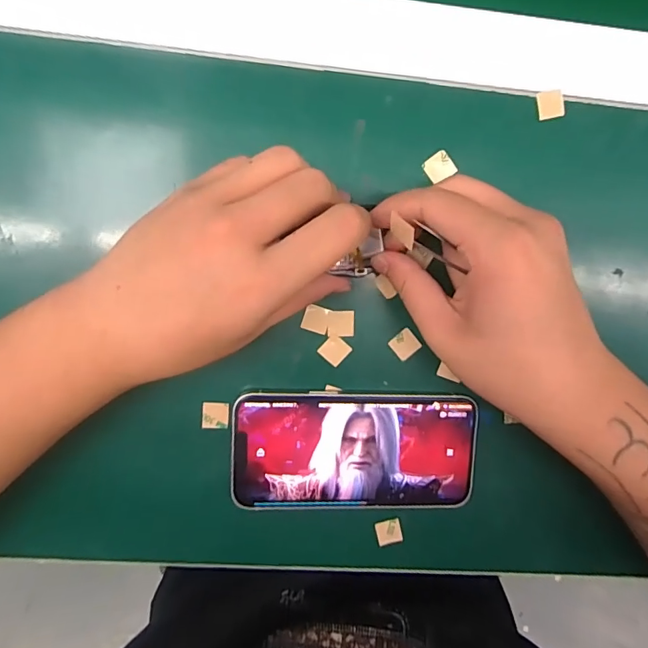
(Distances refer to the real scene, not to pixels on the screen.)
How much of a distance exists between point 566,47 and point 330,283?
21.06 inches

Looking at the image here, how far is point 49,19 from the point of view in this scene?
96.8 cm

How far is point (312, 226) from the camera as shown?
0.19 m

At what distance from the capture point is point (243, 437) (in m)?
0.27

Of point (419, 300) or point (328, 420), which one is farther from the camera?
point (328, 420)

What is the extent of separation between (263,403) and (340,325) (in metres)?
0.06

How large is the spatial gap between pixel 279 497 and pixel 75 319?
15.1 centimetres

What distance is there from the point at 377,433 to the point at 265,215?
5.93 inches

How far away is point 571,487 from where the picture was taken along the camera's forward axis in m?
0.28

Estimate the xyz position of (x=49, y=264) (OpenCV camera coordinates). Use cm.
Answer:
(-15.4, -3.3, 25.7)

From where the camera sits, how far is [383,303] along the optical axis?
0.882 ft

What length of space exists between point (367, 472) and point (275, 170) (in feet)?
0.59

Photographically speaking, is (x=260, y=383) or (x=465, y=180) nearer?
(x=465, y=180)

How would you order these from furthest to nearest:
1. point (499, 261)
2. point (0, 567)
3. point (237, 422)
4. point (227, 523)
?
point (0, 567), point (227, 523), point (237, 422), point (499, 261)

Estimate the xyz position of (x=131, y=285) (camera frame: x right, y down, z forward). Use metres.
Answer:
(-0.085, -0.017, 0.201)

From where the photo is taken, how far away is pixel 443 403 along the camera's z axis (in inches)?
10.86

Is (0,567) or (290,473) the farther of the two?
(0,567)

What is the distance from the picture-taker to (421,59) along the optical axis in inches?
25.28

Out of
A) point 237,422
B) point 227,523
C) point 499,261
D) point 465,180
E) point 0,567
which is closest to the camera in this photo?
point 499,261

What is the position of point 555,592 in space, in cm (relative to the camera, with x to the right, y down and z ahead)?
(62.2, 72.0, 123.7)

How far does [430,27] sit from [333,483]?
64.3cm

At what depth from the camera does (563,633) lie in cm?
124.0

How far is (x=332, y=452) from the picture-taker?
0.898ft
